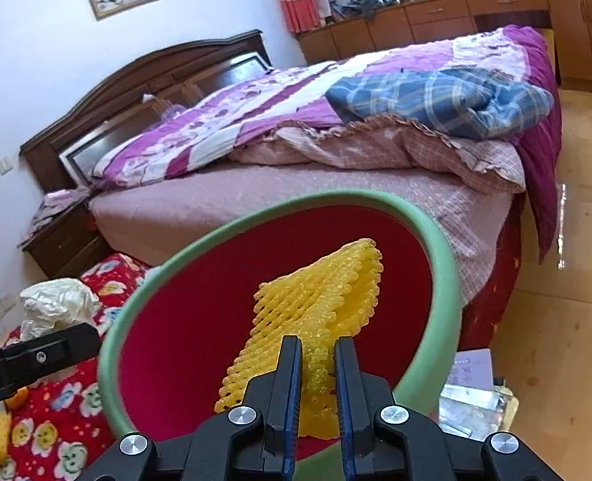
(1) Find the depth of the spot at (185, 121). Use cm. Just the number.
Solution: 186.9
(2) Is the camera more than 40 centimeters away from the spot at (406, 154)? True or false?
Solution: true
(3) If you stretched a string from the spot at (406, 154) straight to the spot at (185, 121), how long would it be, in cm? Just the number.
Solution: 165.9
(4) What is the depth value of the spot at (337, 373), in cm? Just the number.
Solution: 9.6
